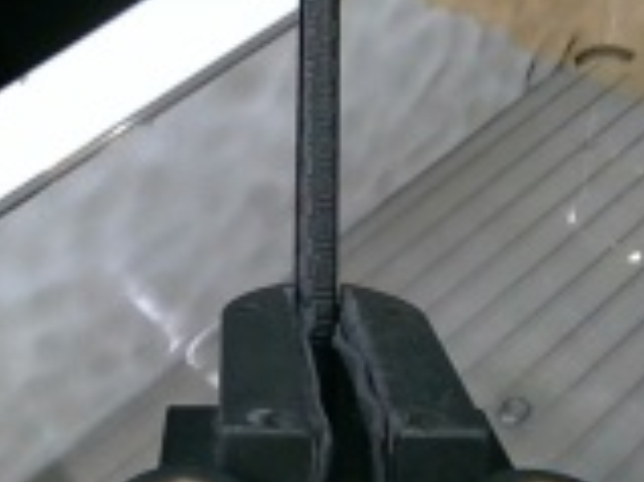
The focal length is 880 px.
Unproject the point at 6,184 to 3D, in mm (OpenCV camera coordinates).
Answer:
(-111, -20, 299)

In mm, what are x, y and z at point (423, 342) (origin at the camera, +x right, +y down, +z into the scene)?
(10, 10, 90)

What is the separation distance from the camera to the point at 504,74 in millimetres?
278

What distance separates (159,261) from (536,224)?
105 millimetres

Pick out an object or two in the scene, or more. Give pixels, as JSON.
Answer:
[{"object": "thin black chopstick", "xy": [313, 66]}]

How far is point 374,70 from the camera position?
23.6cm

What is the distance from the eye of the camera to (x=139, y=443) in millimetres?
220

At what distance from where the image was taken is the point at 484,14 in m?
0.26

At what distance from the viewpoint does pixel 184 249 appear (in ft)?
0.72

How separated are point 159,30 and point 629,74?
0.565ft

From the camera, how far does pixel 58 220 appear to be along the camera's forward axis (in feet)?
0.62

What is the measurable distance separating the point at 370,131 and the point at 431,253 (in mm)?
37

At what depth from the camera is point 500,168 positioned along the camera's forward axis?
26.8cm

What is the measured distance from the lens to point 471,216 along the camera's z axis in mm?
256

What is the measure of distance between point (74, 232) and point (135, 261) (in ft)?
0.07
